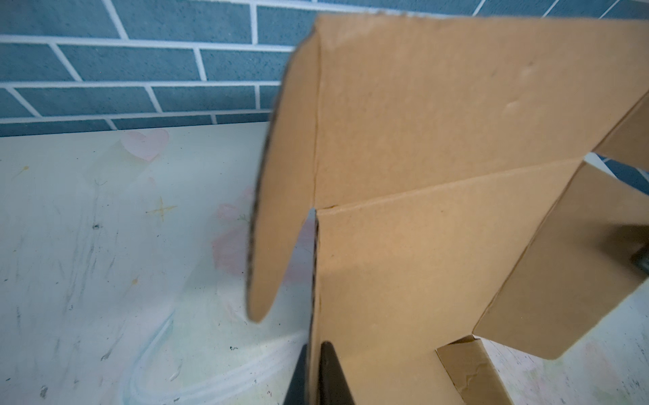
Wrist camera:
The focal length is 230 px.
distance from camera to the spot at pixel 253,45?
A. 163 mm
B. 417 mm
C. 261 mm
D. 666 mm
C
distance from camera to the spot at pixel 450,298?
A. 50 mm
B. 268 mm
C. 88 mm
D. 153 mm
D
distance from camera to the spot at pixel 452,357?
A. 461 mm
B. 220 mm
B
distance from camera to the spot at pixel 335,159?
A. 42 mm
B. 26 mm
C. 69 mm
C
distance from camera to the spot at pixel 513,36?
A. 65 mm
B. 133 mm
C. 32 mm
A
distance from camera to the spot at pixel 349,276?
A. 106 mm
B. 52 mm
A
Give the depth of the spot at pixel 578,23 relative to the camera.
A. 69 mm
B. 109 mm
A
